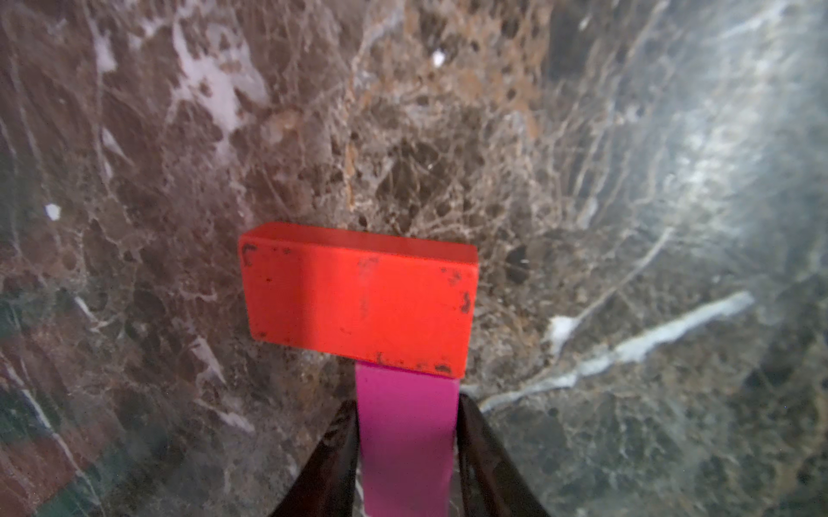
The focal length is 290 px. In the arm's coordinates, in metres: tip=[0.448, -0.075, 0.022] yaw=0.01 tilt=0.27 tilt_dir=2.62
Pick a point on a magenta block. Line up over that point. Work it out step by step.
Magenta block: pixel (406, 442)
Where the gripper would land: (407, 414)
Offset right in the image ≈ 0.002 m
Offset up in the image ≈ 0.000 m
Image right, in the arm's axes = (cos(yaw), sin(yaw)) = (cos(0.01), sin(0.01)) = (1.000, 0.010)
Image up, in the arm's axes = (-sin(yaw), cos(yaw)) = (-0.010, 1.000)
Move = offset right × image right + offset up × image up = 0.002 × (1.000, 0.010) + 0.000 × (-0.010, 1.000) = (0.002, 0.000) m
Goal = tip + move = (0.448, -0.075) + (0.002, 0.000) = (0.450, -0.075) m
Distance to move = √(0.002² + 0.000²) = 0.002 m
Lined up before moving (within 0.02 m)? 0.002 < 0.02, so yes
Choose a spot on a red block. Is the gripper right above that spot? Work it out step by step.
Red block: pixel (358, 295)
Where the gripper would land: (407, 414)
Offset right in the image ≈ -0.010 m
Offset up in the image ≈ 0.045 m
Image right, in the arm's axes = (cos(yaw), sin(yaw)) = (cos(0.01), sin(0.01)) = (1.000, 0.010)
Image up, in the arm's axes = (-sin(yaw), cos(yaw)) = (-0.010, 1.000)
Move = offset right × image right + offset up × image up = -0.010 × (1.000, 0.010) + 0.045 × (-0.010, 1.000) = (-0.010, 0.045) m
Goal = tip + move = (0.448, -0.075) + (-0.010, 0.045) = (0.438, -0.030) m
Distance to move = √((-0.010)² + 0.045²) = 0.046 m
Lined up (within 0.02 m)? 0.046 ≥ 0.02, so no
